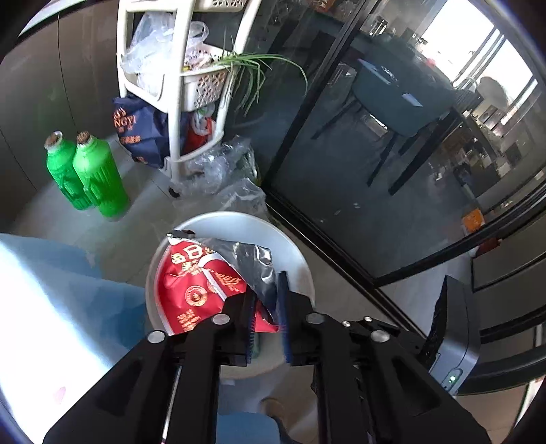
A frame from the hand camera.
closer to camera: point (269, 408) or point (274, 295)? point (274, 295)
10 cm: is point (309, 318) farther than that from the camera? no
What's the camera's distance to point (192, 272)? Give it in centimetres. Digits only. 13.2
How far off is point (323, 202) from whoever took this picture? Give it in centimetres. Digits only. 74.5
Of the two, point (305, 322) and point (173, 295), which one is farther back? point (173, 295)
